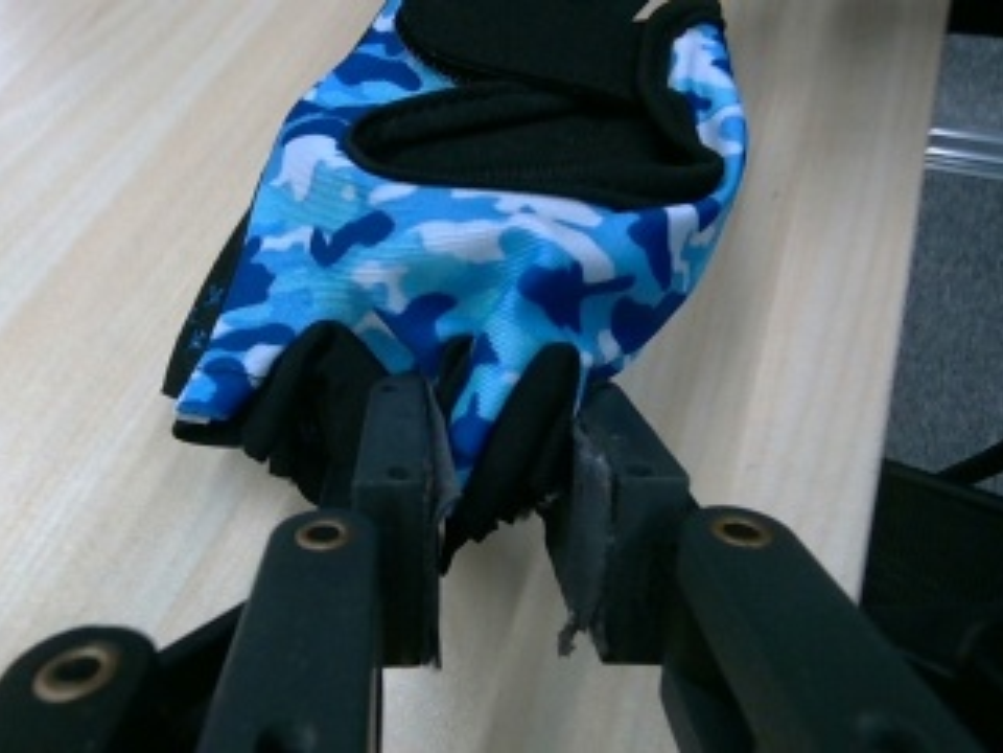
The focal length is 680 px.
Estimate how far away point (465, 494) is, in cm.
8.6
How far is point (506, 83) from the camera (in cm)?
9.9
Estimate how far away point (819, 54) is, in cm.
18.0
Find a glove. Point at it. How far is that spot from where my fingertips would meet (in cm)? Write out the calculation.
Where the fingertips would meet: at (494, 422), depth ≈ 11.4 cm
Glove: at (506, 164), depth ≈ 9.3 cm
Ahead = object depth - fingertip depth = 9.3 - 11.4 = -2.1 cm
Right of the fingertips ≈ 0.0 cm
Down from the fingertips ≈ -3.6 cm
Distance = sqrt(ahead^2 + right^2 + down^2) = sqrt((-2.1)^2 + 0.0^2 + (-3.6)^2) = 4.2 cm
